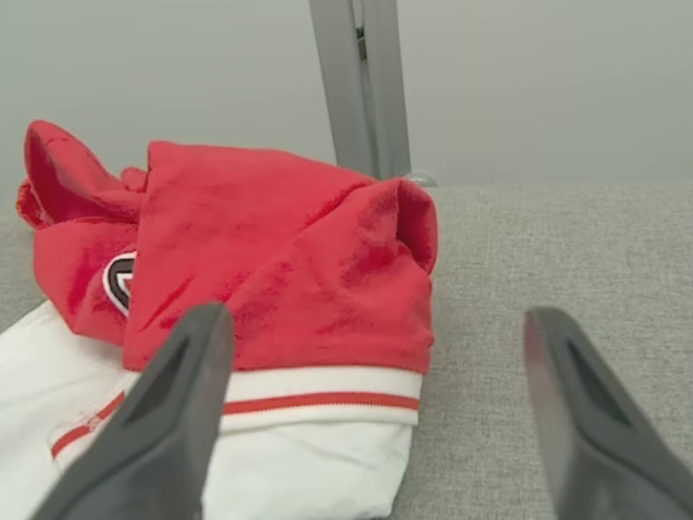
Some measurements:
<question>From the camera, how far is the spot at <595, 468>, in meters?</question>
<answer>The camera is 0.08 meters from the spot at <595, 468>.</answer>
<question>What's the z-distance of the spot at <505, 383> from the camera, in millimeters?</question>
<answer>The spot at <505, 383> sits about 262 millimeters away.</answer>
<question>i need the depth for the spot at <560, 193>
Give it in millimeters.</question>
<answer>Estimated at 389 millimeters.</answer>
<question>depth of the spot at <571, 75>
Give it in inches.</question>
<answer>It's 26 inches away.</answer>
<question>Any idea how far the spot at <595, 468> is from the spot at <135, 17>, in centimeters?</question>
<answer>Best guess: 71 centimeters.</answer>
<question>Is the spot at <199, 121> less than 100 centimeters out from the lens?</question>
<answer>Yes</answer>
